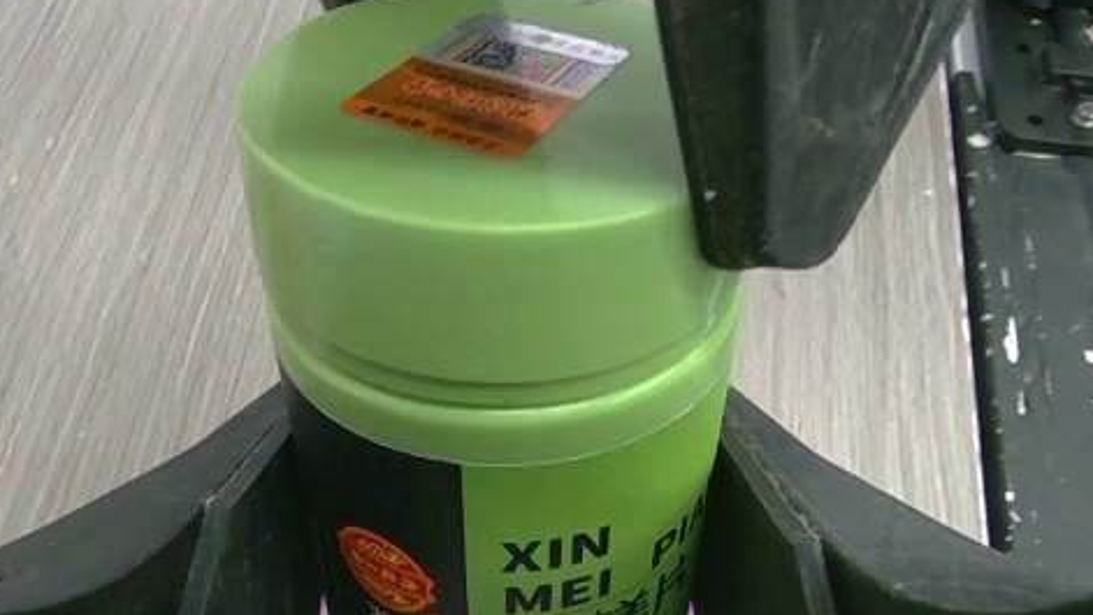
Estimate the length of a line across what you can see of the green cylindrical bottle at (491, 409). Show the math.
Actual size: about 4.4 cm
Edges: (297, 448), (730, 362)
Size in the image = sqrt((730 - 297)^2 + (448 - 362)^2) = 441 px
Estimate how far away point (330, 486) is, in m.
0.10
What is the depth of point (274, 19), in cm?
45.5
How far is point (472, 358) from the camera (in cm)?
8.3
